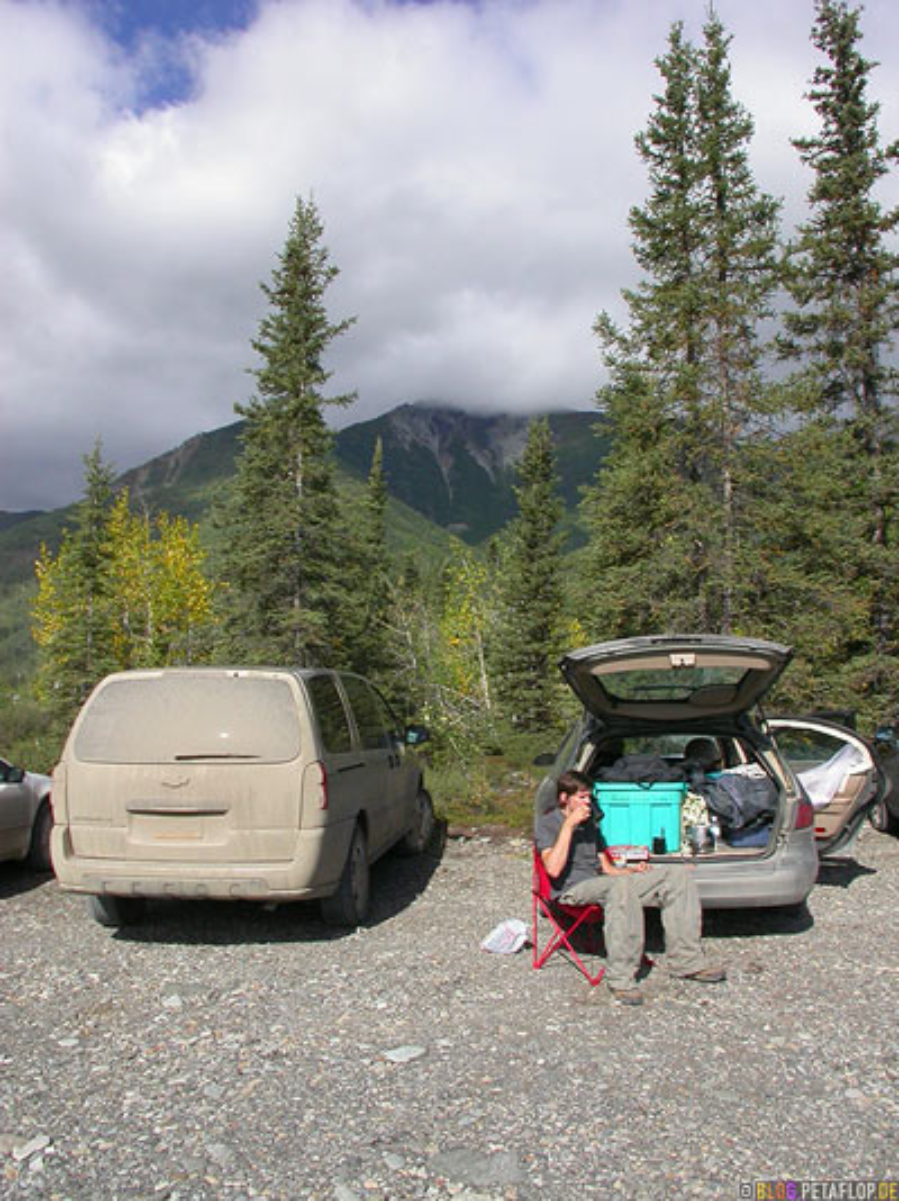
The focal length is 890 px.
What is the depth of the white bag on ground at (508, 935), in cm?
610.9
